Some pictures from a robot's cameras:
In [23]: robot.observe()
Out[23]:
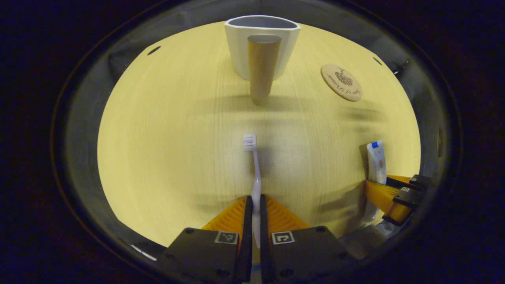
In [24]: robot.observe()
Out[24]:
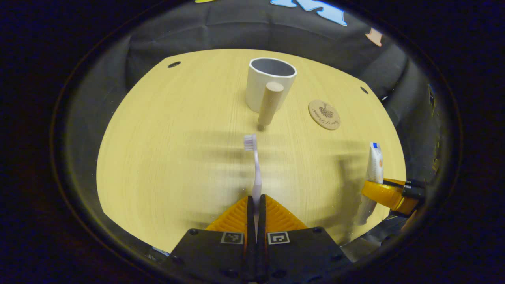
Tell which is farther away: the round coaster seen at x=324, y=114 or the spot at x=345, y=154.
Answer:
round coaster seen at x=324, y=114
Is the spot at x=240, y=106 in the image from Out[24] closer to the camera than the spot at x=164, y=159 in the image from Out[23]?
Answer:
No
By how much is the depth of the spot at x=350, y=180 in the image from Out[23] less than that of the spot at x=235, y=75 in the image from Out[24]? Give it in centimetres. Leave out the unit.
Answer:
14.6
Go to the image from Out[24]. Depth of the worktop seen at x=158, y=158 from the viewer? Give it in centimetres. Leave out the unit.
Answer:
17.3
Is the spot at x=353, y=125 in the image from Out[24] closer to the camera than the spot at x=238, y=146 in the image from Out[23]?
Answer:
No
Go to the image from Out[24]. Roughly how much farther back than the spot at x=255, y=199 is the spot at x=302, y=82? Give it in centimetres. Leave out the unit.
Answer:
17.3
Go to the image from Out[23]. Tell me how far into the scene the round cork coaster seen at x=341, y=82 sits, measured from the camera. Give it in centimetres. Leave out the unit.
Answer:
15.5
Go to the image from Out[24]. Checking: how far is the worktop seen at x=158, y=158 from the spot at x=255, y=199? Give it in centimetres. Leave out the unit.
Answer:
17.9
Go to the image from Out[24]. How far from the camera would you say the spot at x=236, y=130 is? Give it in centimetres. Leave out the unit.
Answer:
21.2
